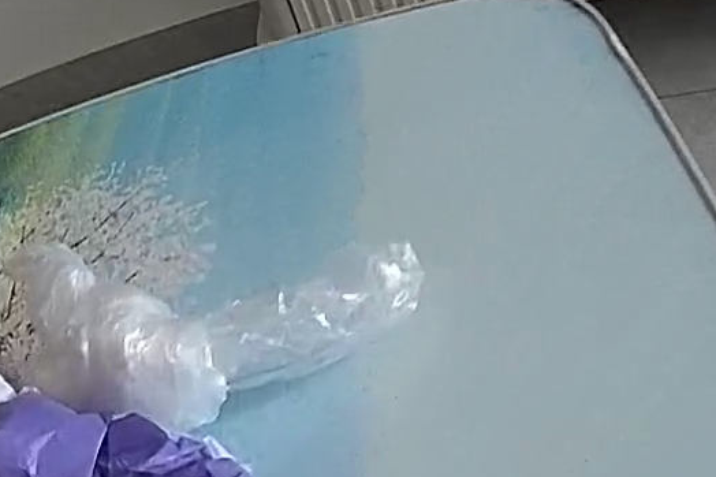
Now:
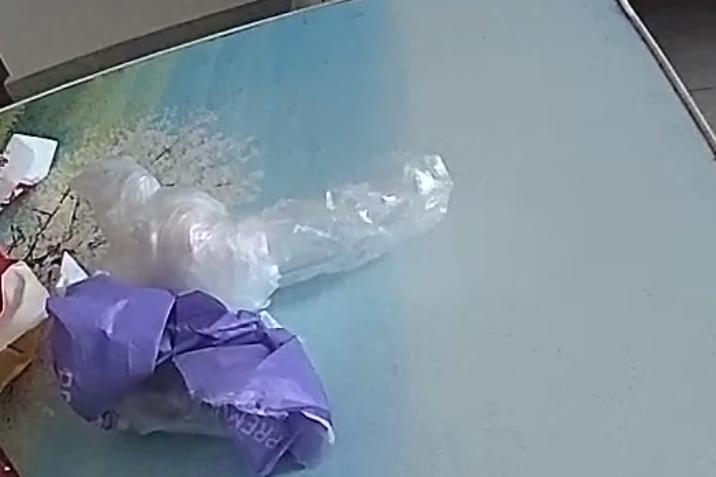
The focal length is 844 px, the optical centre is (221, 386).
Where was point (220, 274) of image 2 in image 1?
[160, 389]
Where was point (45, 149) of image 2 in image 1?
out of view
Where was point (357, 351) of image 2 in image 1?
[314, 473]
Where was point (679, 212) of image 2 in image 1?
[677, 301]
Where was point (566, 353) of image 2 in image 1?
out of view
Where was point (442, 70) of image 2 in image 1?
[411, 122]
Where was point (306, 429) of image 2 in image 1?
out of view
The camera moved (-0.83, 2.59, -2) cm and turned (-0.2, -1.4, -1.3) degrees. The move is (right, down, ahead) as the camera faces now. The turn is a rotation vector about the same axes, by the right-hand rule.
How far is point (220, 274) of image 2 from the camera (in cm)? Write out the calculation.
Match in image 1: (160, 389)
Lens distortion: small
With the camera's turn undone = (160, 389) rotated by (0.2, 1.4, 1.3) degrees = (181, 385)
Disparity in y = 385 - 274 = 111 px
Pixels from centre = 385 - 386 = -1 px
Depth = (focal length * move down - pixels from centre * move ahead) / disparity = (844 * 2.59 - (-1) * (-2)) / 111 = (2185.96 - 2) / 111 = 2183.96 / 111 = 19.7 cm
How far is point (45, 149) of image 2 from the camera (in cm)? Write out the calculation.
Match in image 1: out of view, so can't triangulate
Depth by eye ~ 30.3 cm
